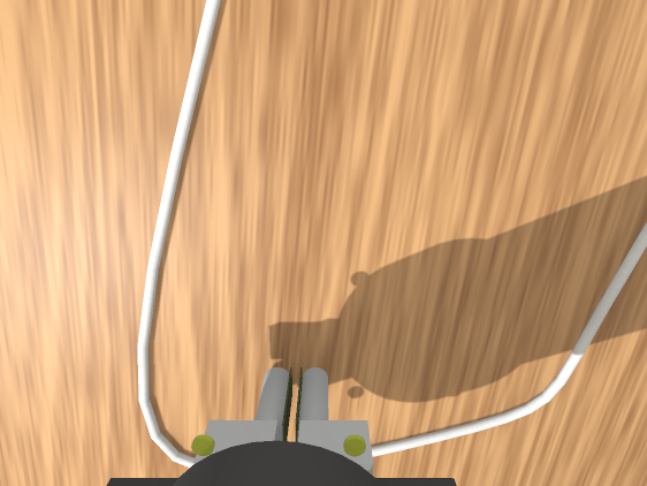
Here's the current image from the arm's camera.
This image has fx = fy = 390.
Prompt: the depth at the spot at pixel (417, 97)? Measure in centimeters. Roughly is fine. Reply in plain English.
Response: Estimated at 12 cm.

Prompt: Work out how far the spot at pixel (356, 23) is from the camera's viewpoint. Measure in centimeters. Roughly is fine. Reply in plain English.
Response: I'd estimate 11 cm.

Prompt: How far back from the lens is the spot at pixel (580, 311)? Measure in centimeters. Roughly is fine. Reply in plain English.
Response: 14 cm from the camera.

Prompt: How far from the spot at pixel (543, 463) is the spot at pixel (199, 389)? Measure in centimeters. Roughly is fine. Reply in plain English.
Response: Looks like 14 cm.

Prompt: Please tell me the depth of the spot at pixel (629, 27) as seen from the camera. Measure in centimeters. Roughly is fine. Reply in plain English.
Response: About 11 cm.

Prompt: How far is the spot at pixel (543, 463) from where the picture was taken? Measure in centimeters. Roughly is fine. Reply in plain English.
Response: About 16 cm from the camera.

